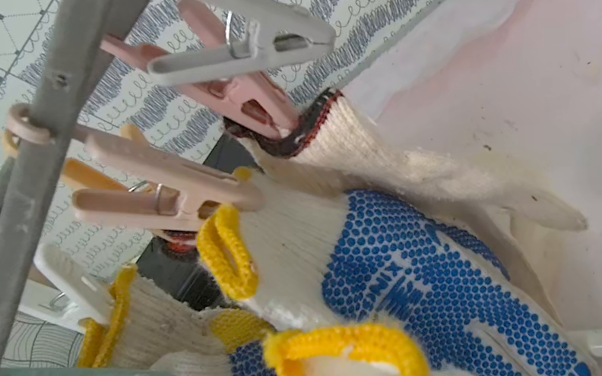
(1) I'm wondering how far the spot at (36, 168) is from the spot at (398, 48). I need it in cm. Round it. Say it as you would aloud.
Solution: forty-two centimetres
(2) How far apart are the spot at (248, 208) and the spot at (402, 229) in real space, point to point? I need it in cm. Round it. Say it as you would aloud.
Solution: six centimetres
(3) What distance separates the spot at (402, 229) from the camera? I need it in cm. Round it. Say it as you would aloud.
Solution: twenty-one centimetres
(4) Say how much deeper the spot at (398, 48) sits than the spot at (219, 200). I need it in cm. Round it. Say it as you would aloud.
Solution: thirty-three centimetres
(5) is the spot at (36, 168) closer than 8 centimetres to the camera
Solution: no
